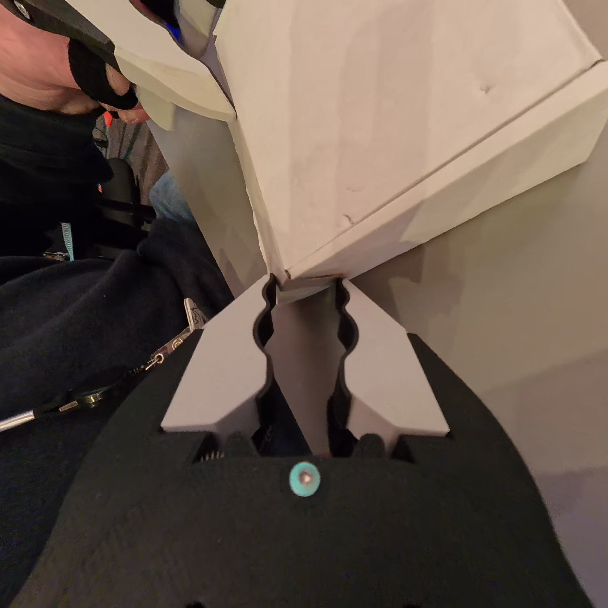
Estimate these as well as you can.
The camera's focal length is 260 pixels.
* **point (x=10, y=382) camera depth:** 16 centimeters
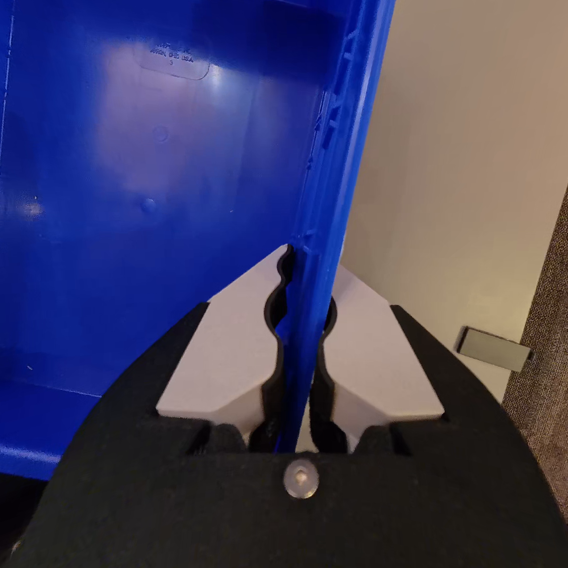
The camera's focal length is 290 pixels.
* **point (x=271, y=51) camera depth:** 17 centimeters
